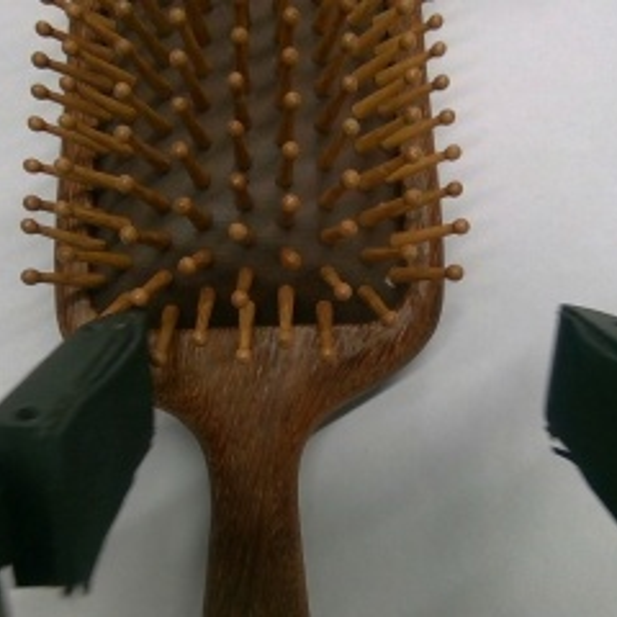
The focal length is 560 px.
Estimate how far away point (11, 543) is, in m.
0.07
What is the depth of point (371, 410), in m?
0.13
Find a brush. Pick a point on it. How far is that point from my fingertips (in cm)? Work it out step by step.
Where the fingertips would meet: at (341, 345), depth ≈ 11.4 cm
Brush: at (245, 204), depth ≈ 9.7 cm
Forward = object depth − fingertip depth = 9.7 − 11.4 = -1.7 cm
Right of the fingertips ≈ -1.8 cm
Down from the fingertips ≈ -2.6 cm
Straight-line distance = √(forward² + right² + down²) = √((-1.7)² + (-1.8)² + (-2.6)²) = 3.6 cm
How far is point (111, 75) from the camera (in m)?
0.10
